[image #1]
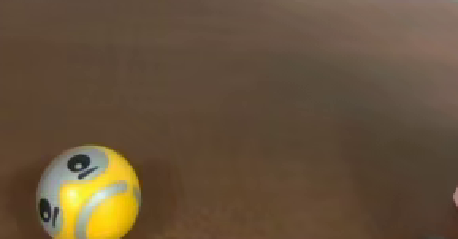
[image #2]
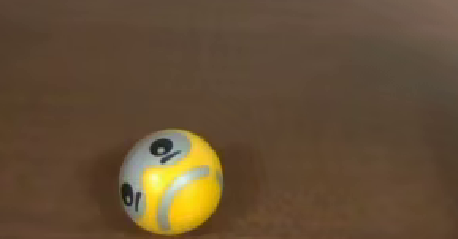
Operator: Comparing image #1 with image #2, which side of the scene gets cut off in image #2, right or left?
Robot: right
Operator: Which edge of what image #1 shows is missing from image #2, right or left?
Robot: right
